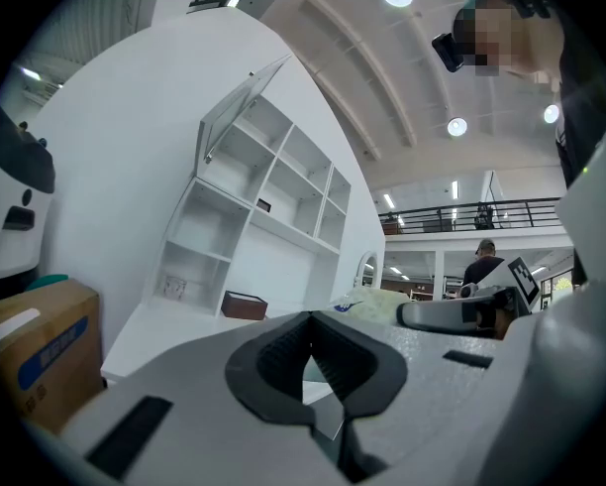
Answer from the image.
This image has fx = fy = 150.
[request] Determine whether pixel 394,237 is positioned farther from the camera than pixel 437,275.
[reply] Yes
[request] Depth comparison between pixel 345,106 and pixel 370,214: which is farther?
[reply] pixel 345,106
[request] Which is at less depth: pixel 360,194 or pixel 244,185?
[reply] pixel 244,185
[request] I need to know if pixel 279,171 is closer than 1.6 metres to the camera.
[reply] Yes
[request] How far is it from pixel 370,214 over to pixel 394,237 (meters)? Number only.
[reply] 2.21
